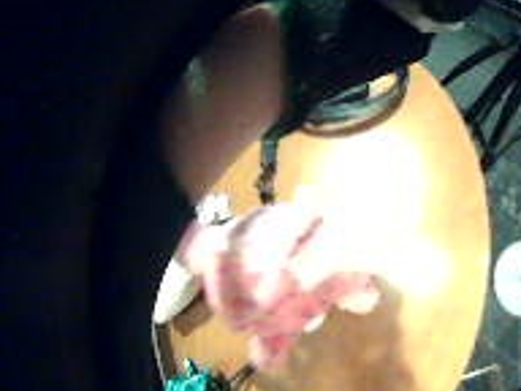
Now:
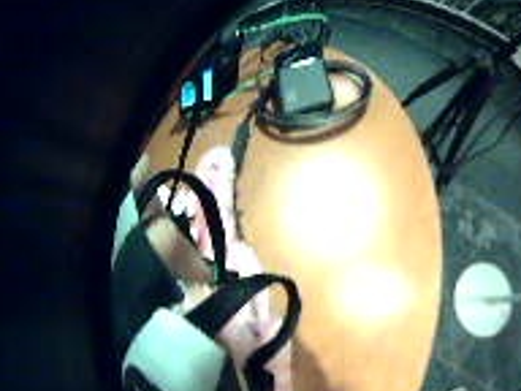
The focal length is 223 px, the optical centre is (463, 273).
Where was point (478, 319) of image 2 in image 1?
[517, 298]
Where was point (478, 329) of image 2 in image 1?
[516, 309]
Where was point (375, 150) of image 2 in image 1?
[415, 136]
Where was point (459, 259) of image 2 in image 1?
[502, 237]
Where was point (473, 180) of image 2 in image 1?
[519, 157]
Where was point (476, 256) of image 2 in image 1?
[518, 234]
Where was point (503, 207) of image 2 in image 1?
out of view
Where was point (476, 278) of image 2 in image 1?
[517, 256]
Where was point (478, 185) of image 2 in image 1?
out of view
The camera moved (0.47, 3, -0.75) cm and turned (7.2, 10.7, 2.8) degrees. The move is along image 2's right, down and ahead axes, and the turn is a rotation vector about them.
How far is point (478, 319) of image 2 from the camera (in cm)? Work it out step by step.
Match in image 1: (517, 298)
Lens distortion: small
Without the rotation = (517, 298) rotated by (-7.2, -10.7, -2.8) degrees = (477, 324)
Shift in y = 324 − 319 = 5 px, too small to triangulate
Estimated depth ≈ 161.2 cm
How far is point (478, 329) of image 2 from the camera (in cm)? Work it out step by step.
Match in image 1: (516, 309)
Lens distortion: small
Without the rotation = (516, 309) rotated by (-7.2, -10.7, -2.8) degrees = (477, 336)
Shift in y = 336 − 329 = 7 px, too small to triangulate
Estimated depth ≈ 160.0 cm
